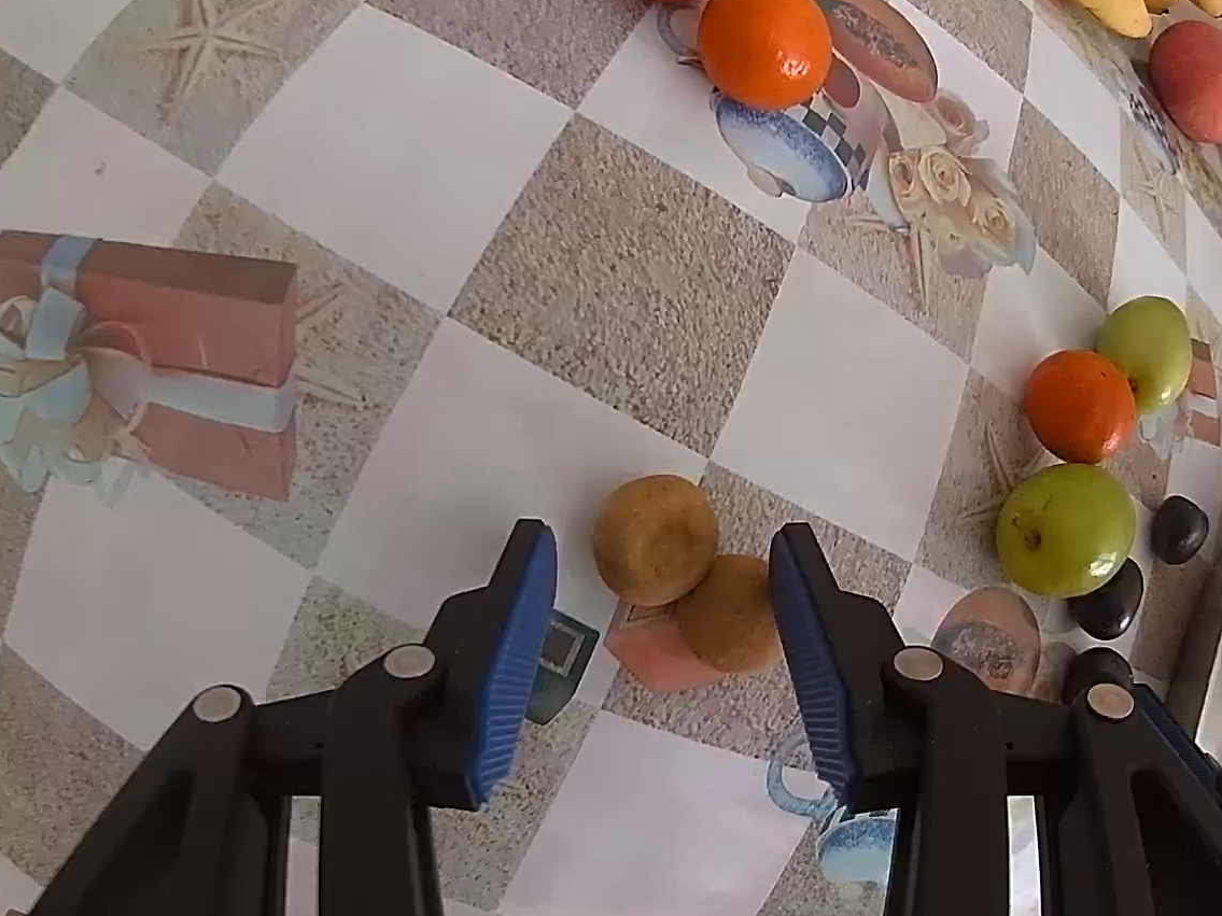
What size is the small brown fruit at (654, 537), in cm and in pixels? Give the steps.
Physical span ≈ 2.5 cm
Endpoints: (654, 476), (654, 605)
Apparent span = 605 - 476 = 129 px
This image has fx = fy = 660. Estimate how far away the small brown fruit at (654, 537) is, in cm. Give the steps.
Distance = focal length · physical span / apparent span = 660 · 2.5 / 129 = 12.8 cm
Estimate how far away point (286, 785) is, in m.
0.06
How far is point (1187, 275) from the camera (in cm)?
24.1
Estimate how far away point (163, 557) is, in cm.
10.3
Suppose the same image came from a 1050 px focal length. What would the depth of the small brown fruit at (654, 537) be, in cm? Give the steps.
Distance = focal length · physical span / apparent span = 1050 · 2.5 / 129 = 20.3 cm
